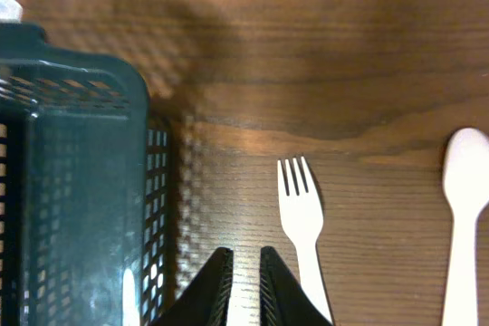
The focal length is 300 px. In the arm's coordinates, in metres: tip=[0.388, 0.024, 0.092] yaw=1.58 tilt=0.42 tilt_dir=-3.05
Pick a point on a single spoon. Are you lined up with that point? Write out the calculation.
Single spoon: at (469, 181)
Where the gripper would land: (250, 212)
Gap right in the picture ≈ 0.137 m
Gap up in the picture ≈ 0.023 m
Picture right, in the arm's axes = (cos(yaw), sin(yaw)) = (cos(1.58), sin(1.58)) = (-0.009, 1.000)
Picture up, in the arm's axes = (-sin(yaw), cos(yaw)) = (-1.000, -0.009)
Move = gap right × picture right + gap up × picture up = 0.137 × (-0.009, 1.000) + 0.023 × (-1.000, -0.009) = (-0.024, 0.137) m
Target = tip + move = (0.388, 0.024) + (-0.024, 0.137) = (0.364, 0.161) m
Distance to move = √((-0.024)² + 0.137²) = 0.139 m
Lined up (within 0.02 m)? 0.139 ≥ 0.02, so no
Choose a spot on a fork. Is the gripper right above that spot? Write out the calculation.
Fork: at (303, 227)
Where the gripper would land: (250, 212)
Gap right in the picture ≈ 0.034 m
Gap up in the picture ≈ -0.008 m
Picture right, in the arm's axes = (cos(yaw), sin(yaw)) = (cos(1.58), sin(1.58)) = (-0.009, 1.000)
Picture up, in the arm's axes = (-sin(yaw), cos(yaw)) = (-1.000, -0.009)
Move = gap right × picture right + gap up × picture up = 0.034 × (-0.009, 1.000) + (-0.008) × (-1.000, -0.009) = (0.008, 0.034) m
Target = tip + move = (0.388, 0.024) + (0.008, 0.034) = (0.396, 0.058) m
Distance to move = √(0.008² + 0.034²) = 0.035 m
Lined up (within 0.02 m)? 0.035 ≥ 0.02, so no
